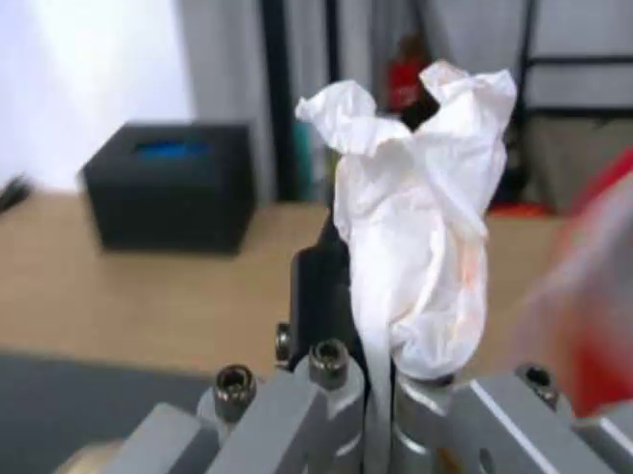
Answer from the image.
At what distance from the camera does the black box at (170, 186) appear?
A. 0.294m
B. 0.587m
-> B
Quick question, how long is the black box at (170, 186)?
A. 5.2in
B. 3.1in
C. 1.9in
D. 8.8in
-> D
